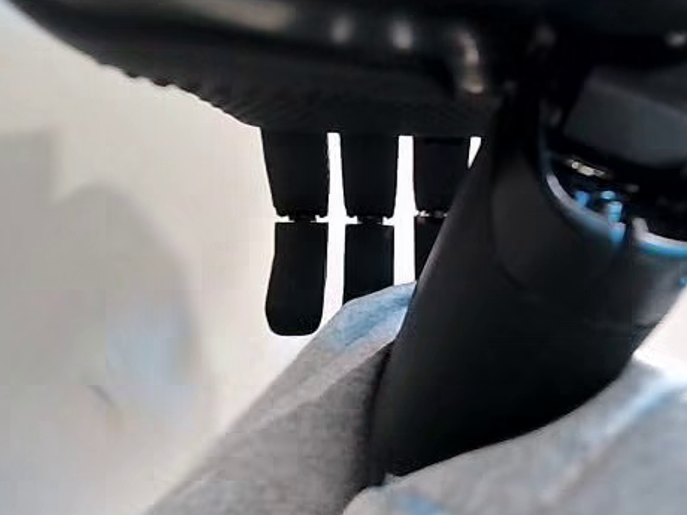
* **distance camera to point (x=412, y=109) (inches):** 3.1
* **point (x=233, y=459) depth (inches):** 3.0
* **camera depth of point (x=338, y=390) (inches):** 3.3
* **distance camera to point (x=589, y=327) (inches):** 1.9
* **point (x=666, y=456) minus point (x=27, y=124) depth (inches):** -6.2
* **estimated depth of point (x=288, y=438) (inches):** 3.0
